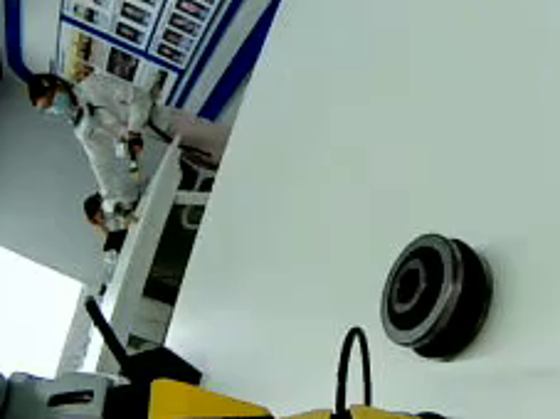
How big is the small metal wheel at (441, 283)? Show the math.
Real span ≈ 4.0 cm
Endpoints: (414, 349), (459, 242)
Span in the image = sqrt((459 - 414)^2 + (349 - 242)^2) = 116 px
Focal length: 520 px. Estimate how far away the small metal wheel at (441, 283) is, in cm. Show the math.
Distance = focal length * real span / span in the image = 520 * 4.0 / 116 = 17.9 cm
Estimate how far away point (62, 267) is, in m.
3.711
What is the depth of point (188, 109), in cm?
397.8
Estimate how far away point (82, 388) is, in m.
0.185
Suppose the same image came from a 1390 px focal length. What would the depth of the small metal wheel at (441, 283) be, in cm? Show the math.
Distance = focal length * real span / span in the image = 1390 * 4.0 / 116 = 47.9 cm
